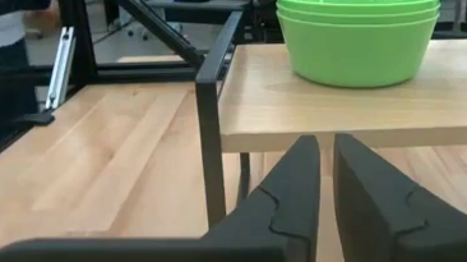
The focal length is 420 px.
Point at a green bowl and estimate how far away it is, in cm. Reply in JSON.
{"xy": [346, 56], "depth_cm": 27.1}
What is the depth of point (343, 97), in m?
0.270
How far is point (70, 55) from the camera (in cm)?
69.6
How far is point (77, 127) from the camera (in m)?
0.572
